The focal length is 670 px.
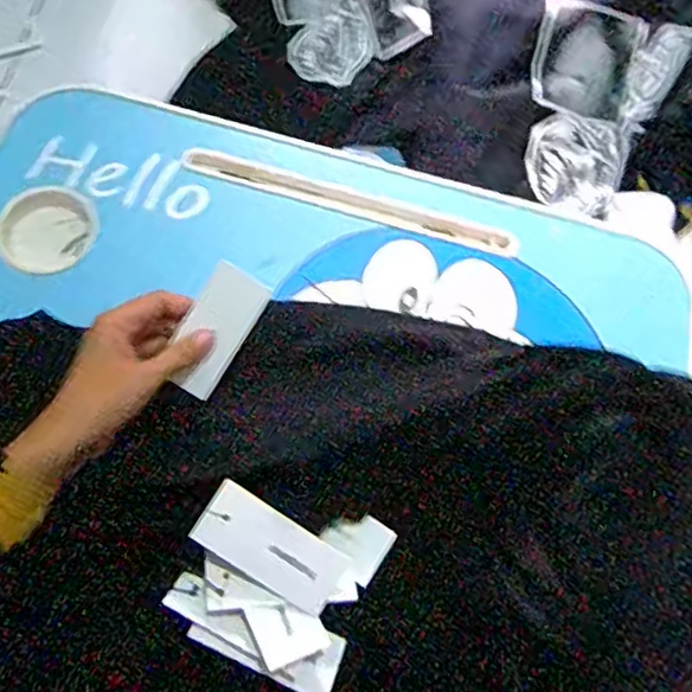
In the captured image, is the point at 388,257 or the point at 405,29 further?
the point at 405,29

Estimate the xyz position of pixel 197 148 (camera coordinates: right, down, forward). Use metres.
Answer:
(-0.126, -0.166, 0.562)

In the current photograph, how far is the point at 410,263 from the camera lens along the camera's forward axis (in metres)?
0.55

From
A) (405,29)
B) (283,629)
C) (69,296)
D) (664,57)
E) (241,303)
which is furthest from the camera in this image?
(405,29)

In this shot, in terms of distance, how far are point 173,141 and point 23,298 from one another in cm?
18.3

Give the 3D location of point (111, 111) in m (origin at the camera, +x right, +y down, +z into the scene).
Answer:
(-0.202, -0.202, 0.572)

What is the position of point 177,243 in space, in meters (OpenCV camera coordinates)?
(-0.135, -0.082, 0.532)

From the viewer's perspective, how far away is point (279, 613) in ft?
1.27

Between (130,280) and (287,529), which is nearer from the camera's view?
(287,529)

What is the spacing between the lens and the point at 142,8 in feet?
3.10

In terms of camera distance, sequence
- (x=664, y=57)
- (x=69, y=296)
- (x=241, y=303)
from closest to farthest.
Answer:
(x=241, y=303) → (x=69, y=296) → (x=664, y=57)

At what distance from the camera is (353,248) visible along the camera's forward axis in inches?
21.54

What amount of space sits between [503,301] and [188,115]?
12.61 inches

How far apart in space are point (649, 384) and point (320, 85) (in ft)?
1.97

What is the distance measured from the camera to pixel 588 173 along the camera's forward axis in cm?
81.7

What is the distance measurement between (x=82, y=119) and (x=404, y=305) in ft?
1.03

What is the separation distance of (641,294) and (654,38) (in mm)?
441

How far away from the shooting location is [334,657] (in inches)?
15.83

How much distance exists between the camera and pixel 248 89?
0.89 m

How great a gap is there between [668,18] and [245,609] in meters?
0.82

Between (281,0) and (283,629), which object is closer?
(283,629)

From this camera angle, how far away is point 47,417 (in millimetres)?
393

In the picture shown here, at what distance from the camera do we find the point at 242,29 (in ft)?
3.03
